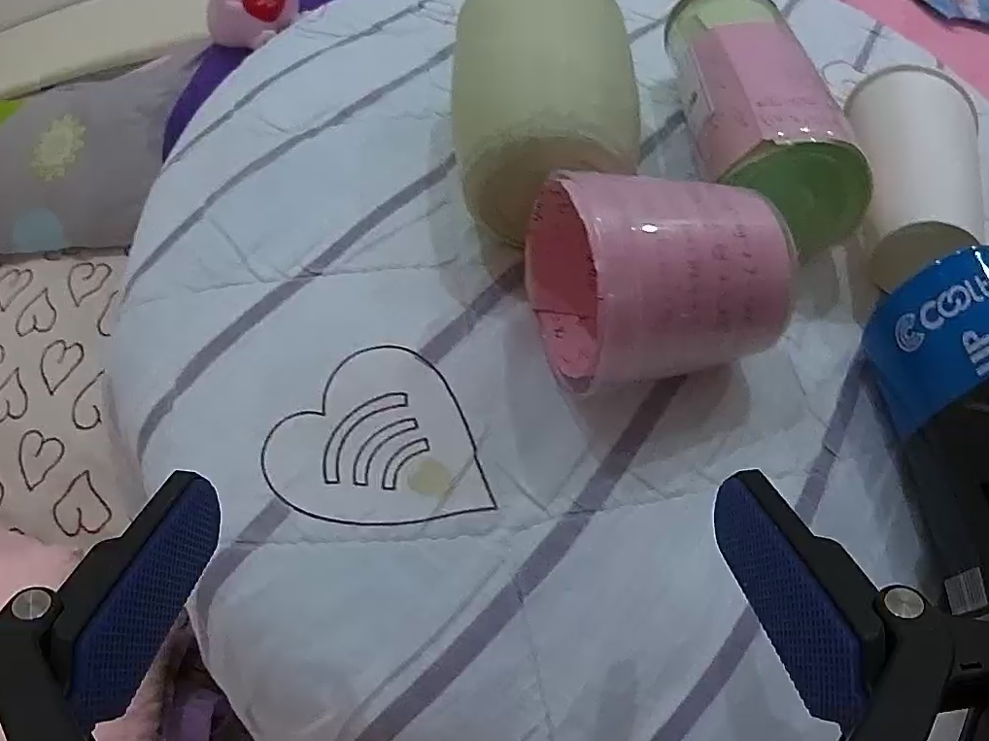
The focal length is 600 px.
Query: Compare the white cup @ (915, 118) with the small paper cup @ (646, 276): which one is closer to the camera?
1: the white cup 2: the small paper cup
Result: 2: the small paper cup
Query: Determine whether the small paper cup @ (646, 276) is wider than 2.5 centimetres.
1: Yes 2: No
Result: 1: Yes
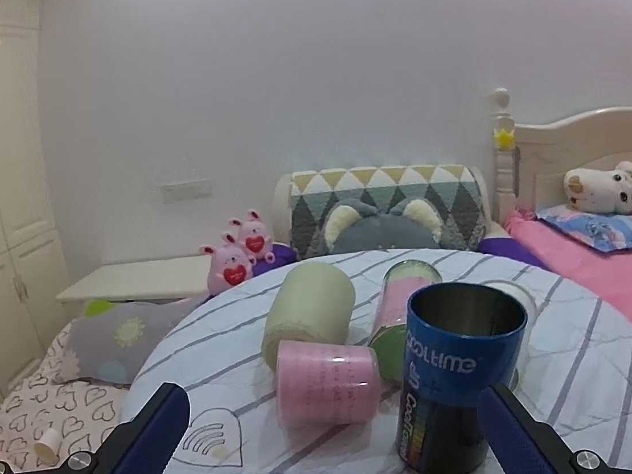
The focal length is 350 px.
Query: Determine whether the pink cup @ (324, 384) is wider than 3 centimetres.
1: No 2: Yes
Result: 2: Yes
